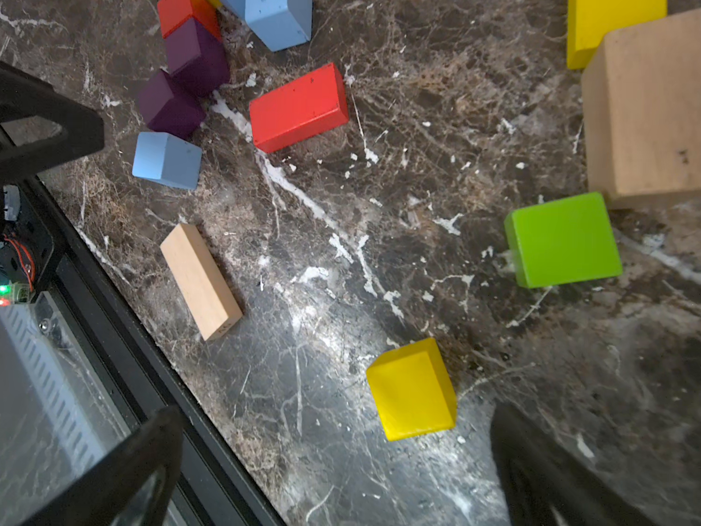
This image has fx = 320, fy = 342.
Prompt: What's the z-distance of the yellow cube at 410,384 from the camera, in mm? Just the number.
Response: 135

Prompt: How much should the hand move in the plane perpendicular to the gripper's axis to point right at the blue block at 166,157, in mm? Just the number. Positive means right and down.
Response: (-114, -41)

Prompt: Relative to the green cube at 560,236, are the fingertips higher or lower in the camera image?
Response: lower

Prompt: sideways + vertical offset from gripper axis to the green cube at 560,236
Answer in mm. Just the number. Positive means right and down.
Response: (84, -37)

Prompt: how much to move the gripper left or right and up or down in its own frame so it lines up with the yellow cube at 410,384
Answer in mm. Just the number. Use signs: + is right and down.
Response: (31, 23)

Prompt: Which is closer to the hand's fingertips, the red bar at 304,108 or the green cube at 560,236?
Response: green cube

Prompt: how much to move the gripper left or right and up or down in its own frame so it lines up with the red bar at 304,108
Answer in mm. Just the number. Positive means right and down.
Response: (-20, -71)

